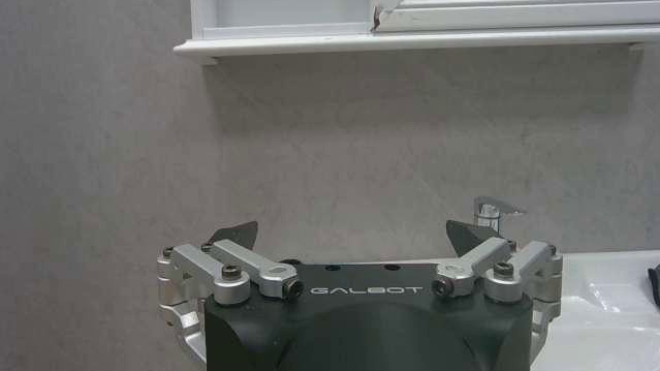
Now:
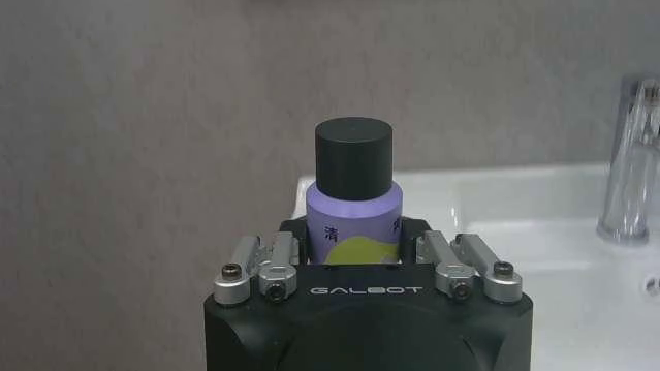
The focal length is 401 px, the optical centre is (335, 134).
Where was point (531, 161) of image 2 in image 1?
[424, 255]
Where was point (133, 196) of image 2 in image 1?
[108, 282]
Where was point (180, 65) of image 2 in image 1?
[163, 177]
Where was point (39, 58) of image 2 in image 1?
[44, 166]
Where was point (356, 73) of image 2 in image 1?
[298, 188]
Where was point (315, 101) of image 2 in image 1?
[267, 208]
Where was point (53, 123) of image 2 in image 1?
[46, 219]
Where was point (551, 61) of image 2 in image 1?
[434, 184]
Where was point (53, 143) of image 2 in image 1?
[42, 235]
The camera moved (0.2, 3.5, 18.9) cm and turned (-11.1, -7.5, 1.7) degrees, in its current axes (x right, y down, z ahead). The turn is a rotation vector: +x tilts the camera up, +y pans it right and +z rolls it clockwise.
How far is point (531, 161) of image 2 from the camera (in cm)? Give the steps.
Match in image 1: (424, 255)
Lens distortion: small
Corrected for the turn = (424, 255) rotated by (11.1, 7.5, -1.7) degrees = (479, 173)
Disparity in x = 479 - 531 = -52 px
Pixels from centre = 479 - 335 = 144 px
Depth = (focal length * move right - pixels from centre * move ahead) / disparity = (401 * 0.2 - 144 * 18.9) / (-52) = (80.2 - 2721.6) / (-52) = -2641.4 / (-52) = 50.8 cm
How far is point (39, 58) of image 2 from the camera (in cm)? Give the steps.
Match in image 1: (44, 166)
Lens distortion: small
Corrected for the turn = (44, 166) rotated by (11.1, 7.5, -1.7) degrees = (117, 96)
Disparity in x = 117 - 39 = 78 px
Pixels from centre = 117 - 335 = -218 px
Depth = (focal length * move right - pixels from centre * move ahead) / disparity = (401 * 0.2 - (-218) * 18.9) / 78 = (80.2 - (-4120.2)) / 78 = 4200.4 / 78 = 53.9 cm
